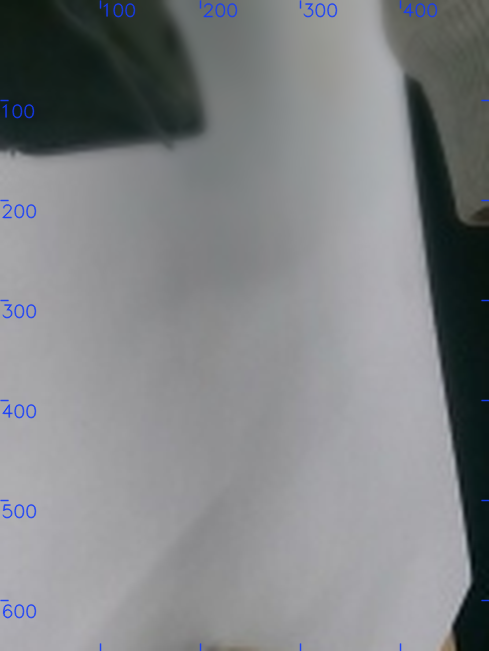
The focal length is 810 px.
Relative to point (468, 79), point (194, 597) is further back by 1.9in.
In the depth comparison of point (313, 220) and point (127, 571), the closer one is point (127, 571).
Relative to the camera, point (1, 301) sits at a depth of 9.3in.
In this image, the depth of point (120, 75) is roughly 3.1in.
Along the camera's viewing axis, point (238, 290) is 13.8in out.
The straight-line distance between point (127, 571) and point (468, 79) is 7.6in.
